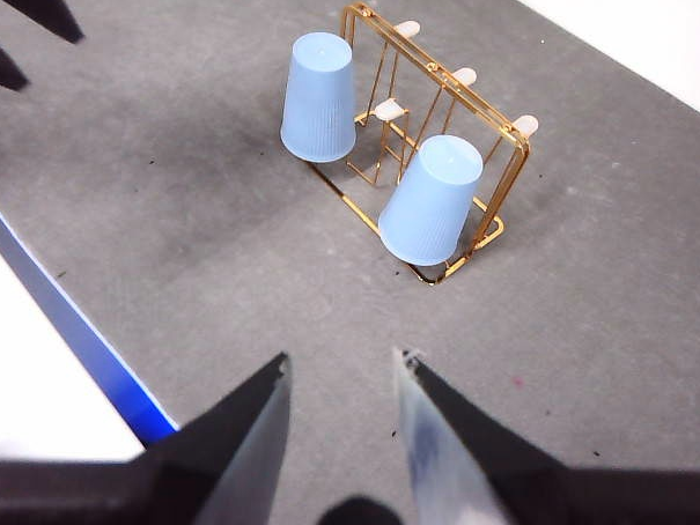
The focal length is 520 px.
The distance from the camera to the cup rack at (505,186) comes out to 48.4 cm.
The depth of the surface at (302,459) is 44.2 cm.
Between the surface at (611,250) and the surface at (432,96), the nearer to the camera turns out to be the surface at (611,250).
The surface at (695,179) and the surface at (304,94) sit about 51.3 cm from each other.
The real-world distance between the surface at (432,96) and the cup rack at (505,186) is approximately 25.0 cm.
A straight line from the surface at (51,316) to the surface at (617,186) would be 63.6 cm long.
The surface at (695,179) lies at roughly 65.9 cm from the camera.
